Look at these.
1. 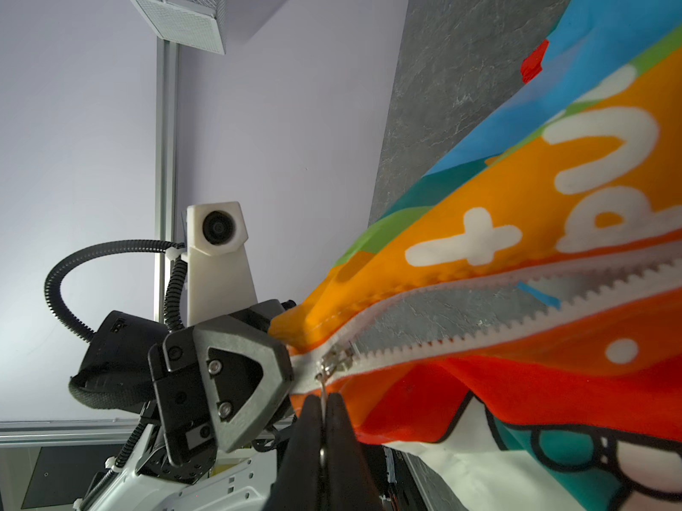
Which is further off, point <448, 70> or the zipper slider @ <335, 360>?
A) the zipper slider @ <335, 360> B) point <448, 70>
B
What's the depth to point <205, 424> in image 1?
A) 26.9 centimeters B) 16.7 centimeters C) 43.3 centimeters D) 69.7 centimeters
B
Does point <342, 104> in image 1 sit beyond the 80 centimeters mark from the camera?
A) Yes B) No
B
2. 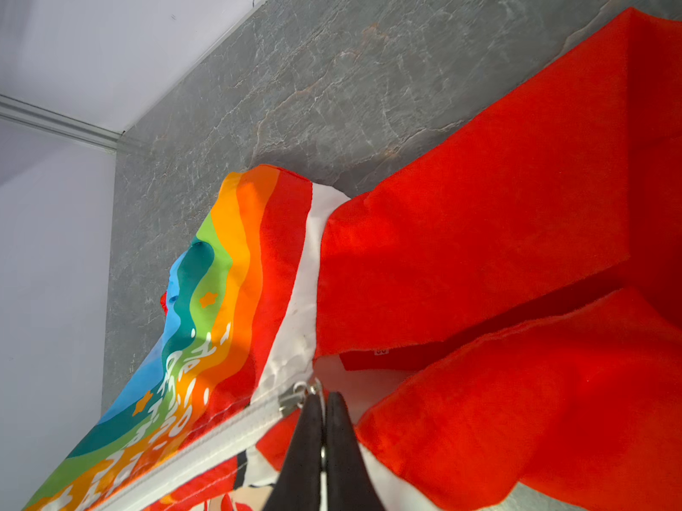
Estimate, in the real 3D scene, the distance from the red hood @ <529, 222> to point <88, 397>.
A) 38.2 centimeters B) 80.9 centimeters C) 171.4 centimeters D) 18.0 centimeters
B
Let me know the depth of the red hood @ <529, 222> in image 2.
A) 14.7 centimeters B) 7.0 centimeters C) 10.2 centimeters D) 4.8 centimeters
A
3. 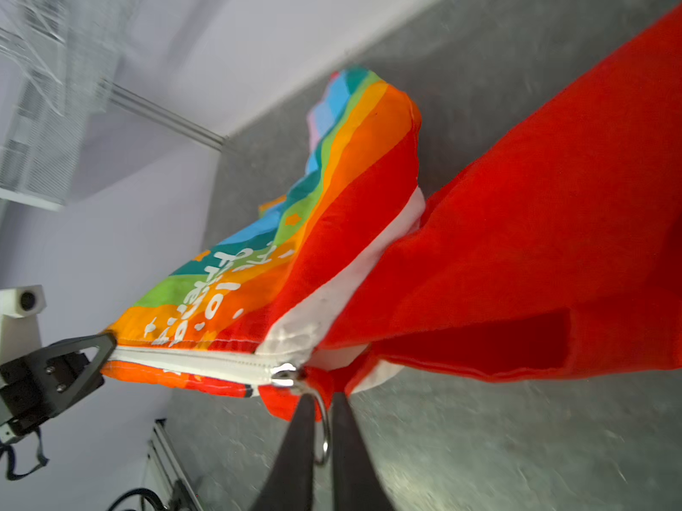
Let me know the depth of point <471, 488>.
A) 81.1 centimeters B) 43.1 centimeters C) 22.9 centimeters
C
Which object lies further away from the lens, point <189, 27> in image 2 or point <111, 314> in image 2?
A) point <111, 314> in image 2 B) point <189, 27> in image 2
A
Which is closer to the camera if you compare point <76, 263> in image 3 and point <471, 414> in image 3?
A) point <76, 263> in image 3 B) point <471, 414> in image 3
B
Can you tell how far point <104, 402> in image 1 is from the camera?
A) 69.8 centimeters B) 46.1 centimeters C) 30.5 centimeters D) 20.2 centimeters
D
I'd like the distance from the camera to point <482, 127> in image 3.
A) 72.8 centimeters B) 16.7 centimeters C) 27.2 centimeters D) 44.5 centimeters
C
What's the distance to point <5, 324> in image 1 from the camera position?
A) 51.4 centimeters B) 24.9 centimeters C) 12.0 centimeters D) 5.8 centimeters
A
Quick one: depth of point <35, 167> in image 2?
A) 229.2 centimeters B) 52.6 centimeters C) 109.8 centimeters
B
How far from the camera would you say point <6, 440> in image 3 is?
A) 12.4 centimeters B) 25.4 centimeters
B
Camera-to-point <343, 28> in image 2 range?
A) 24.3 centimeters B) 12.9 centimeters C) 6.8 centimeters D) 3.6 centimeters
A
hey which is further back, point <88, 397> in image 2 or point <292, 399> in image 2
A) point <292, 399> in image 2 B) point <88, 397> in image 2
B
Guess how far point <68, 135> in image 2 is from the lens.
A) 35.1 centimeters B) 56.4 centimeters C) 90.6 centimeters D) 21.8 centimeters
B
